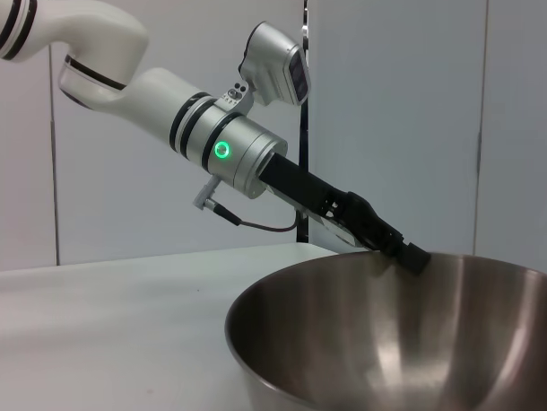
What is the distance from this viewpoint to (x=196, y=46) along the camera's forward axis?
851 millimetres

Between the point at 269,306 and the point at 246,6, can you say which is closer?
the point at 269,306

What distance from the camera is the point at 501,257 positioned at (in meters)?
0.62

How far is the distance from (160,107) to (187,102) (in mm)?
23

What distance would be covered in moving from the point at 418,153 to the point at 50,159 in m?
0.51

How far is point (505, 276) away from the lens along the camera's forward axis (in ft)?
1.27

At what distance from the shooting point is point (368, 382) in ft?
1.32

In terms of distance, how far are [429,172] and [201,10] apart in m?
0.43

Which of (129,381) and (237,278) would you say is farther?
(237,278)

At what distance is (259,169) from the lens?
1.463 feet

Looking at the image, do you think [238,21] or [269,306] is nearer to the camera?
[269,306]

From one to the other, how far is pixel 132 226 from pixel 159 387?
450 millimetres

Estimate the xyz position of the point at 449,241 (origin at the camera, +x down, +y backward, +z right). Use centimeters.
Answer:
(4.7, -69.8, 22.7)

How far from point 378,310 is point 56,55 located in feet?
1.90

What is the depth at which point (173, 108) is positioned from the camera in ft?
1.49

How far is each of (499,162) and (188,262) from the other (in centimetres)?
46.8

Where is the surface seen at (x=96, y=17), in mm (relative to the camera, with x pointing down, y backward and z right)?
(-152, -446, -143)

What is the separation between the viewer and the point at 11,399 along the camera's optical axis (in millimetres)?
408

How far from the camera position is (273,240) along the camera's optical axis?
38.65 inches

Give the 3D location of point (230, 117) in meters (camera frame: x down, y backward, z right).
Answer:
(-0.075, -0.458, -0.036)

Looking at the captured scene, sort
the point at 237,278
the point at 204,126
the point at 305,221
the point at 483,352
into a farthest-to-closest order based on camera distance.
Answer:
the point at 305,221 → the point at 237,278 → the point at 204,126 → the point at 483,352

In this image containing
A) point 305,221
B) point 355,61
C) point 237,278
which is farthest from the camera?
point 305,221

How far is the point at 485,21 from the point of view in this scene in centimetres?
63.0
